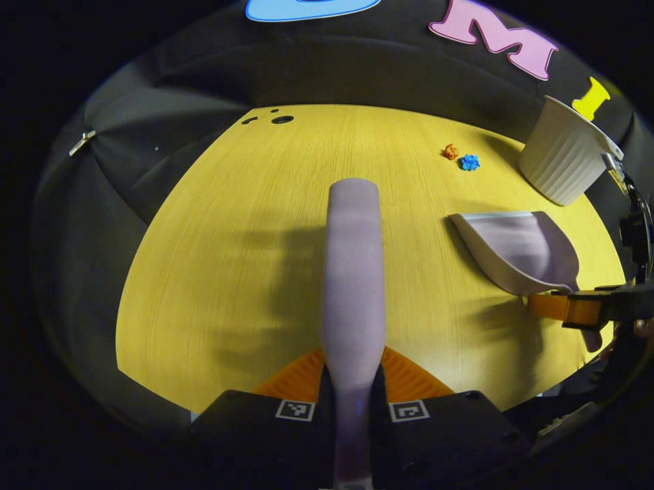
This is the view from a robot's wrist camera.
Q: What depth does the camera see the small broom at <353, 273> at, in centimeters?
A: 11.6
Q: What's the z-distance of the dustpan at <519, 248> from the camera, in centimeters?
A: 22.3
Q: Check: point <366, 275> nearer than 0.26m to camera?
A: yes
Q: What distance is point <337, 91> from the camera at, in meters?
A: 0.475
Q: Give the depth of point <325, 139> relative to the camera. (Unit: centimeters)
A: 38.3
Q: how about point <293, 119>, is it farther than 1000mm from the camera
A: no
